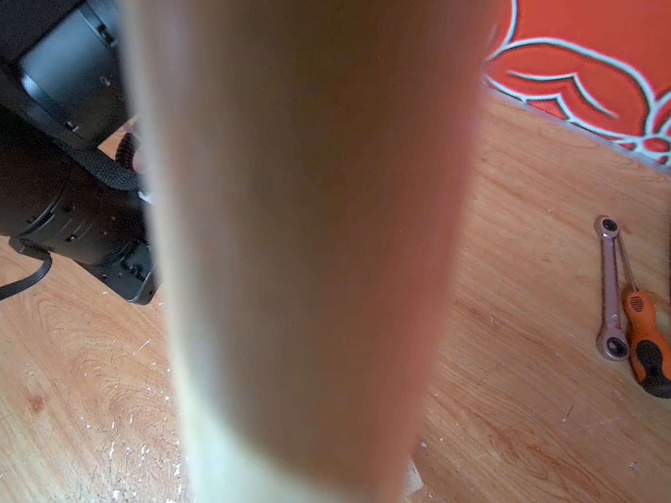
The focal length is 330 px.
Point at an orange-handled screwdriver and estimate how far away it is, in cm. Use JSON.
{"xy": [653, 359], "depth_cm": 27.7}
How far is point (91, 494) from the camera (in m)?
0.282
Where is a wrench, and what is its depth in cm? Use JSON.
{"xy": [610, 342], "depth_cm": 30.2}
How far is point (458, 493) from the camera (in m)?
0.265
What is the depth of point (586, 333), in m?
0.309
